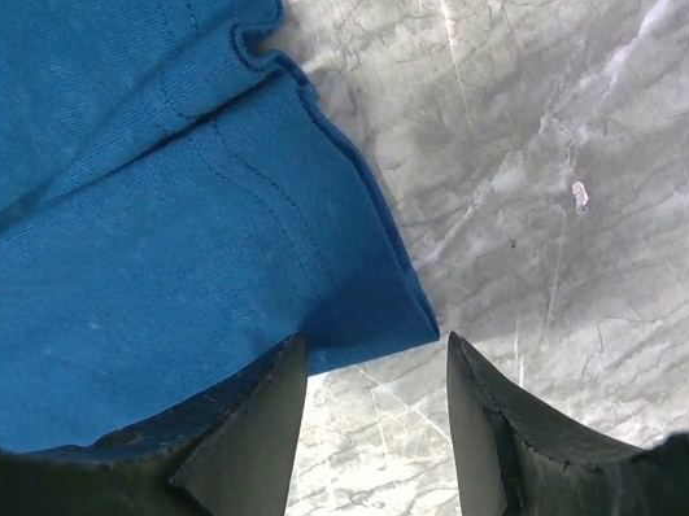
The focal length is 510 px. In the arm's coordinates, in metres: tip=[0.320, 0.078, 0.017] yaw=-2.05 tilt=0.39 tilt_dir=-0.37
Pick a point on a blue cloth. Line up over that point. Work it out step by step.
Blue cloth: at (173, 217)
Where the gripper would land: (376, 341)
Error right in the picture ≈ -0.053 m
Error up in the picture ≈ 0.040 m
Picture right, in the arm's axes = (cos(yaw), sin(yaw)) = (cos(-2.05), sin(-2.05)) = (-0.461, -0.887)
Picture up, in the arm's axes = (-sin(yaw), cos(yaw)) = (0.887, -0.461)
Move = error right × picture right + error up × picture up = -0.053 × (-0.461, -0.887) + 0.040 × (0.887, -0.461) = (0.060, 0.029) m
Goal = tip + move = (0.320, 0.078) + (0.060, 0.029) = (0.380, 0.107) m
Length of the move = √(0.060² + 0.029²) = 0.067 m
Already lined up (within 0.02 m)? 0.067 ≥ 0.02, so no
